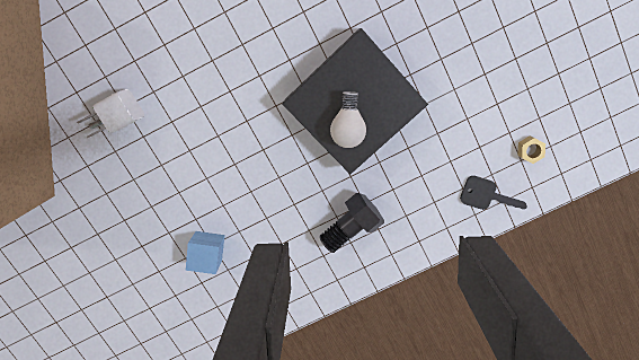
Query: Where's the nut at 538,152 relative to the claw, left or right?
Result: Right.
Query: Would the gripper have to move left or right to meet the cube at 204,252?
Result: Left.
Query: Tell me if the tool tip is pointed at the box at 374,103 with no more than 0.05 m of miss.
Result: Yes.
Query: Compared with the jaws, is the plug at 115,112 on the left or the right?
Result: Left.
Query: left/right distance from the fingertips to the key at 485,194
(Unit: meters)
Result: 0.120 m right.
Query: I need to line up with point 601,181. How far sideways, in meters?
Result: 0.222 m right.
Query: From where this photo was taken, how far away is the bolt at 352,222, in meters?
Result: 0.404 m.
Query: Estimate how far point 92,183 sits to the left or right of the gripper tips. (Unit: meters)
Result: 0.211 m left.
